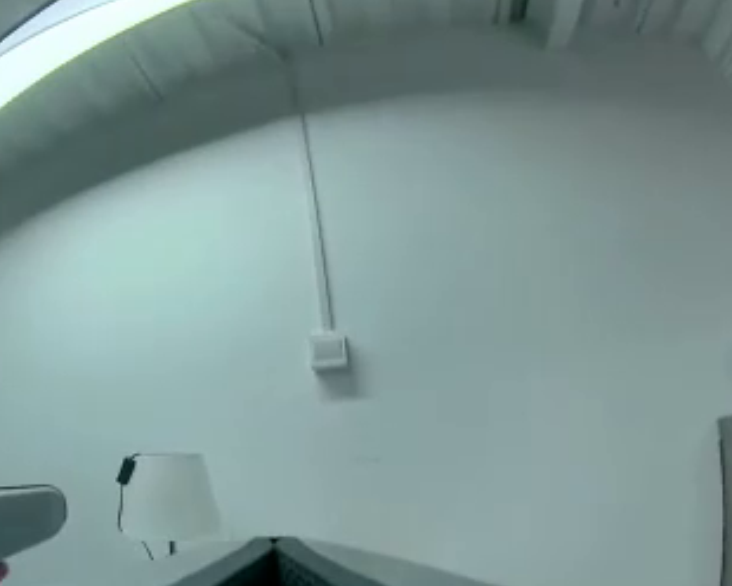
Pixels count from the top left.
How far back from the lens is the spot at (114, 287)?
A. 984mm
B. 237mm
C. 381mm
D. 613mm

A

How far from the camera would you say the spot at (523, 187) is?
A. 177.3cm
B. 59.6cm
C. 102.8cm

C

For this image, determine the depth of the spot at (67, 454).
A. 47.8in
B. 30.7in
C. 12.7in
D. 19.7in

B

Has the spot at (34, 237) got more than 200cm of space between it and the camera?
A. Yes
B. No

B

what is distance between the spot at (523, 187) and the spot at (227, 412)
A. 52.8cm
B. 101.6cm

B

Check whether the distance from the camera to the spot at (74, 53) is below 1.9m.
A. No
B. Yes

B

